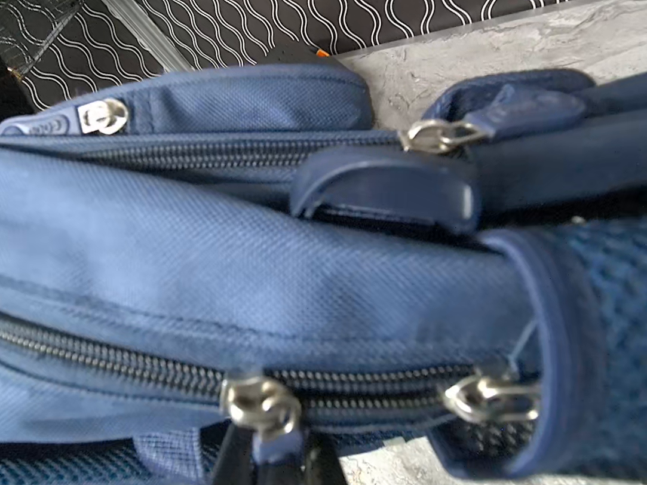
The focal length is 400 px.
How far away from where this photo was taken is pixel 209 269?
87 millimetres

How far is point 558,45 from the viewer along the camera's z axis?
1.423ft

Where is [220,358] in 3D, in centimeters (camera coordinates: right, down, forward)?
(-2.4, 2.4, 9.0)

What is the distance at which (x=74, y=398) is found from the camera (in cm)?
9.2

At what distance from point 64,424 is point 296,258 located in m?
0.073

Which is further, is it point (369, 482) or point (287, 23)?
point (287, 23)

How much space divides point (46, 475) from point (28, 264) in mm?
64

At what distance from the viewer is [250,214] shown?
3.39 inches

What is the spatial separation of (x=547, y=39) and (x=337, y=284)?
18.89 inches

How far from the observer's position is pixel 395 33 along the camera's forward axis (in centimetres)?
61.1

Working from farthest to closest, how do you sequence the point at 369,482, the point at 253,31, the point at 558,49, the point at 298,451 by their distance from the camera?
1. the point at 253,31
2. the point at 558,49
3. the point at 369,482
4. the point at 298,451

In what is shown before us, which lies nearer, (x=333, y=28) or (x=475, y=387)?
(x=475, y=387)

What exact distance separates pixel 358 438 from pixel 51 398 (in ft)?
0.241

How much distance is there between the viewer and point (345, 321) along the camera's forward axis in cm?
8.7

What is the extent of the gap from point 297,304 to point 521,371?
0.049m

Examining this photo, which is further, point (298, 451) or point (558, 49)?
point (558, 49)

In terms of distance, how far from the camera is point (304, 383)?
89 mm

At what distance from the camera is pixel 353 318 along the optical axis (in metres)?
0.087

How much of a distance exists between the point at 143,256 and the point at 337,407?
53mm

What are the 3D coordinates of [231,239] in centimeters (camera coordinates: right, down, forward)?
(-2.0, -0.1, 8.5)

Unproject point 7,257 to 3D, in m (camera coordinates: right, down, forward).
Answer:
(-0.080, 0.004, 0.093)

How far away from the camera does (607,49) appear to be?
0.402m

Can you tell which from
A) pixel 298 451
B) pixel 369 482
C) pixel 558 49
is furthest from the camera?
pixel 558 49
